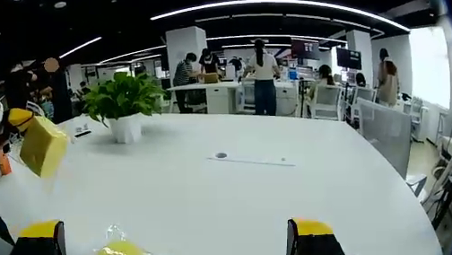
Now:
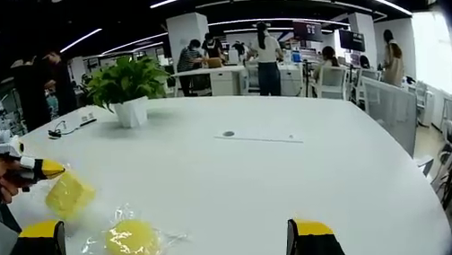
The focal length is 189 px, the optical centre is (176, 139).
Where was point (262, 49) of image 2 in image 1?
[259, 66]
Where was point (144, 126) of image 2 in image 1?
[138, 142]
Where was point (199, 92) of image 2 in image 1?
[194, 106]
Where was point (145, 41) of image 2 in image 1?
[144, 53]
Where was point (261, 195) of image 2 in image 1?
[250, 220]
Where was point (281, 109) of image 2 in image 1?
[275, 130]
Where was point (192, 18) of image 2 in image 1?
[191, 32]
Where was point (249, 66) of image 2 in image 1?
[246, 83]
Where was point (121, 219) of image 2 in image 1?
[112, 239]
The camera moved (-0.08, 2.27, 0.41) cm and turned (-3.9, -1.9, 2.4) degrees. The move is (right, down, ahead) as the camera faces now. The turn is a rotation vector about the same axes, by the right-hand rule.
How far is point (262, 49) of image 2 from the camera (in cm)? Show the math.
Match in image 1: (259, 66)
Lens distortion: too large to triangulate
Depth: about 225.2 cm
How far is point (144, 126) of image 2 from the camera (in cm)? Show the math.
Match in image 1: (138, 142)
Lens distortion: small
With the camera's turn undone = (138, 142) rotated by (3.9, 1.9, -2.4) degrees = (144, 131)
Shift in y = 131 - 126 = 5 px, too small to triangulate
Depth: about 83.5 cm
